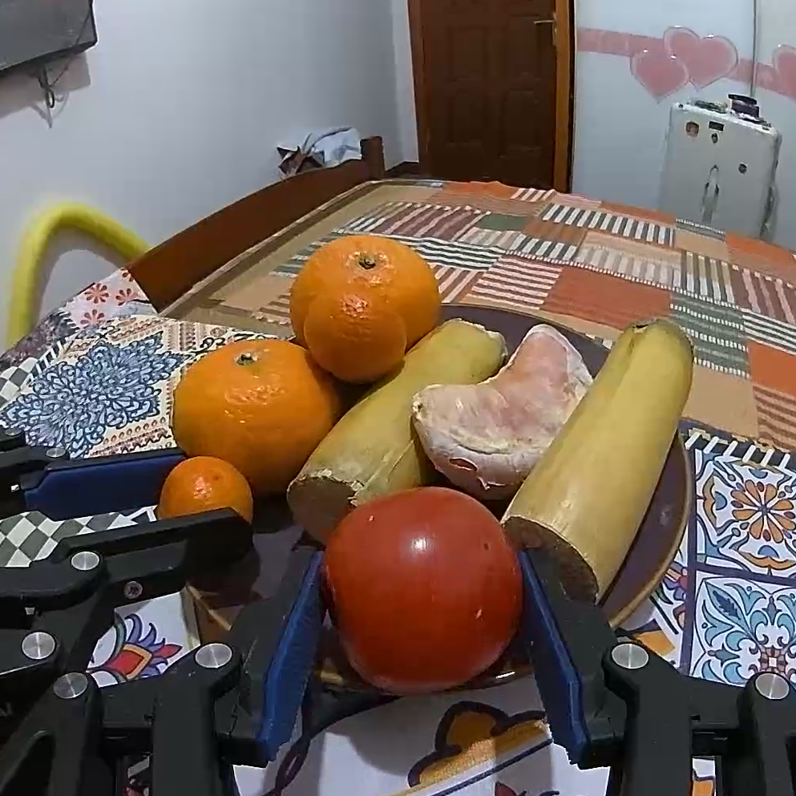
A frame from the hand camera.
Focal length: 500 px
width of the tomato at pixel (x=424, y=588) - 0.04m
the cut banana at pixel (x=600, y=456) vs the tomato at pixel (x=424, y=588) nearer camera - the tomato
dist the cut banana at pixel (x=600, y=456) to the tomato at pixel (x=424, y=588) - 0.06m
